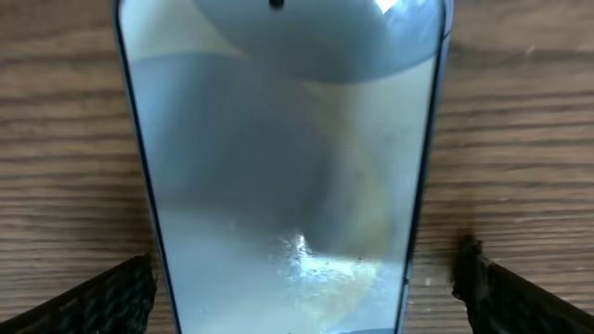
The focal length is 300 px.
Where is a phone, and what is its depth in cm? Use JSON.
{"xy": [283, 87], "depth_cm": 7.6}
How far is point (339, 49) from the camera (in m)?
0.073
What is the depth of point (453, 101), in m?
0.081
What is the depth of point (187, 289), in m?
0.100
